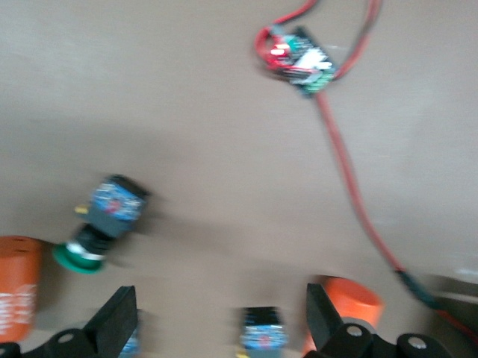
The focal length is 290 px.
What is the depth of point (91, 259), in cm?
23.3
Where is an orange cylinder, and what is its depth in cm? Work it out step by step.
Position in the image: (20, 251)
Opposite edges: (20, 236), (20, 339)
Size in pixels = 339 - 236 = 103 px
Real size ≈ 8.5 cm
Distance from the camera = focal length * real size / size in pixels = 290 * 8.5 / 103 = 23.9 cm
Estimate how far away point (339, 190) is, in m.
0.266
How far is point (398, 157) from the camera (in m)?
0.265
